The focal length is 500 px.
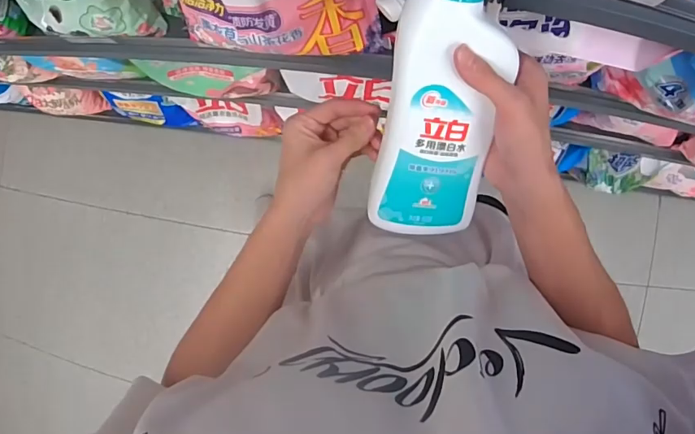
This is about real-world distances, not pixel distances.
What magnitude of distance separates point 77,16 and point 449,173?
1.968ft

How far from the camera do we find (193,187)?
1.587 metres

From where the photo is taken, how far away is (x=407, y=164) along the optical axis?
15.36 inches

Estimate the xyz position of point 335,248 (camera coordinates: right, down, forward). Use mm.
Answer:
(-14, 38, 593)

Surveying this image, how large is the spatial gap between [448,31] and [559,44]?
7.54 inches

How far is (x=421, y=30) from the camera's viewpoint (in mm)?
328

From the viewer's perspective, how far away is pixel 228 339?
0.449m

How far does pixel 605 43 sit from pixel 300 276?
42.4cm

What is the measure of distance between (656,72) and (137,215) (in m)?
1.638

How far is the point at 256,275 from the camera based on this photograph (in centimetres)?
45.1

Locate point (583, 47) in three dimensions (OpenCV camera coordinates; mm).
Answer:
(238, -161, 435)

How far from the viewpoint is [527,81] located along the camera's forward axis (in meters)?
0.349

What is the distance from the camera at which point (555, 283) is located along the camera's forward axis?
393 mm

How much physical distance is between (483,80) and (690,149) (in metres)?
0.913

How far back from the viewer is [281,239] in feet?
1.476

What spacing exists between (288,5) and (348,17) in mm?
79

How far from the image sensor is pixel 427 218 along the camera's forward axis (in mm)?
430

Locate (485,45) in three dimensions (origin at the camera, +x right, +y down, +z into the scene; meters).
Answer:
(0.099, -0.118, 0.327)
